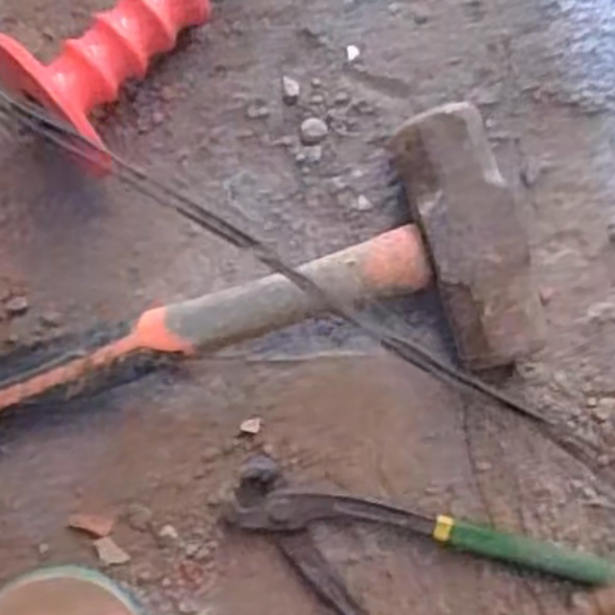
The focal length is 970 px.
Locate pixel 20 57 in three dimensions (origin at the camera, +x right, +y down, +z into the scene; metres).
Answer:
(-0.120, -0.104, 0.418)

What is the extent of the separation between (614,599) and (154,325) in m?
0.32

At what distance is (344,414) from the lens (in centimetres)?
48.1

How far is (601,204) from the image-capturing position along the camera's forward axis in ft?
1.58

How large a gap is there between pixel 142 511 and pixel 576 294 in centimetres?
24.1

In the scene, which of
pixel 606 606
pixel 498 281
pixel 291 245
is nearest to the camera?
pixel 606 606

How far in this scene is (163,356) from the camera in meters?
0.45

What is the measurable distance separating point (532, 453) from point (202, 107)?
9.27 inches

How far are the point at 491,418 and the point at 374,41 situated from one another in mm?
192

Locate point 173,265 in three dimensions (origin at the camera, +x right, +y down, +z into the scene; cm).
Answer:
(-6.6, -2.0, 48.5)

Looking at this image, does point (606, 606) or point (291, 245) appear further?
point (291, 245)

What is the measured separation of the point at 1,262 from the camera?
0.48 metres

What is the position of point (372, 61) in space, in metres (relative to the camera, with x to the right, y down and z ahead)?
(0.031, -0.118, 0.481)

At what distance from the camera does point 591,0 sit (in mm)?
482

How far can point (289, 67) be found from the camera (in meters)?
0.48

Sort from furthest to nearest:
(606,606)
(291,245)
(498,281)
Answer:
(291,245), (498,281), (606,606)

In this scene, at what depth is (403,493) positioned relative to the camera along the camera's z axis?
47.7cm

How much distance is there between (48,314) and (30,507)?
0.10 meters

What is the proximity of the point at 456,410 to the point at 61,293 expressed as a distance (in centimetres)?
20.4

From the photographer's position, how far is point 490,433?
48.0 centimetres

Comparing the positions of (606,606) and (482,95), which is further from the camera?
(482,95)

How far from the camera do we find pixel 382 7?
48.2 centimetres

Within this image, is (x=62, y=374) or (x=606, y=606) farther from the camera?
(x=62, y=374)
